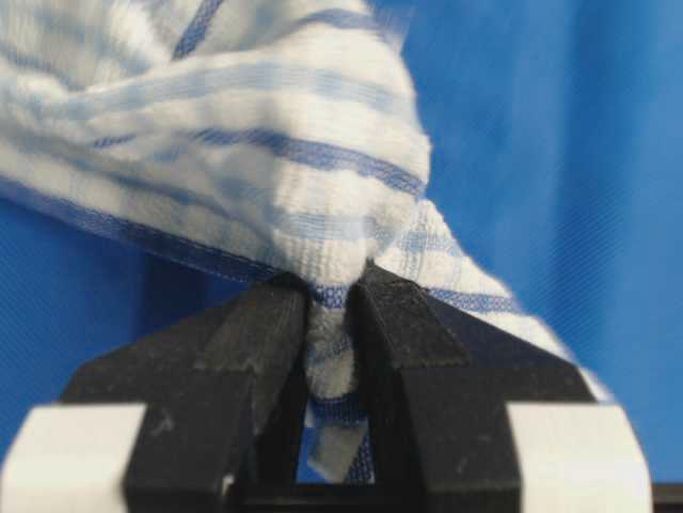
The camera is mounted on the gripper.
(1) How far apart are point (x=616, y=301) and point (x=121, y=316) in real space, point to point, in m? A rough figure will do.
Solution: roughly 0.13 meters
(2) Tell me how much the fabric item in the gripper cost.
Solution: I can't tell what it cost from a photo.
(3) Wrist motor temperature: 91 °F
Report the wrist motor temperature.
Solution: 91 °F
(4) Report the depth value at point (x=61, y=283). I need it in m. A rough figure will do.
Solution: roughly 0.16 meters
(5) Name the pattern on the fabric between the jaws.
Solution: Blue stripes on white
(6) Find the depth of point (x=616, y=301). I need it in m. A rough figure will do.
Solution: roughly 0.18 meters
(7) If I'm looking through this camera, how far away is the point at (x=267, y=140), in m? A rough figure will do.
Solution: roughly 0.13 meters
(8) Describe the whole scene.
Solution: A black gripper with white parts on its outer sides is pinching a white fabric item with blue stripes. The fabric is bunched between the jaws and spreads out above and to the right of them. Behind it is a bright blue surface, and parts of the image are blurry.
